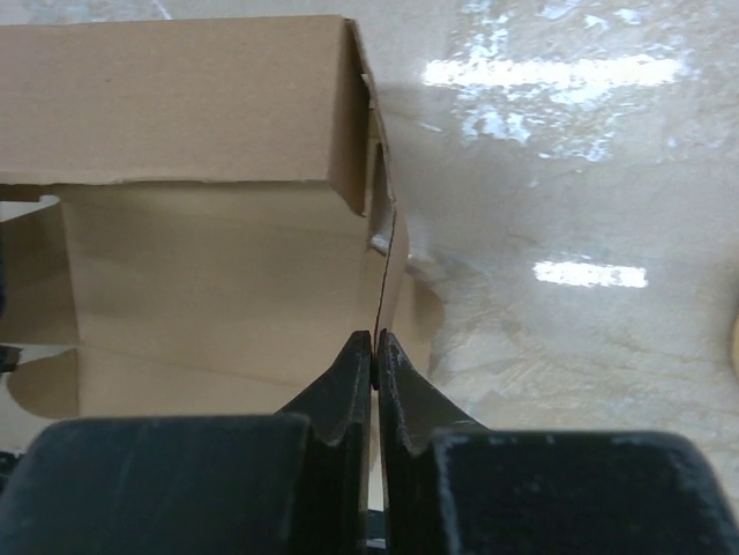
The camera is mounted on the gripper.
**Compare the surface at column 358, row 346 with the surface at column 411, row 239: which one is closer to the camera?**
surface at column 358, row 346

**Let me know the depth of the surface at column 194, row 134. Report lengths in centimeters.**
12.9

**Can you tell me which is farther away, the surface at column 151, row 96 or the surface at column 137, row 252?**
surface at column 137, row 252

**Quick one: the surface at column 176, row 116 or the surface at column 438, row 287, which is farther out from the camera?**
surface at column 438, row 287

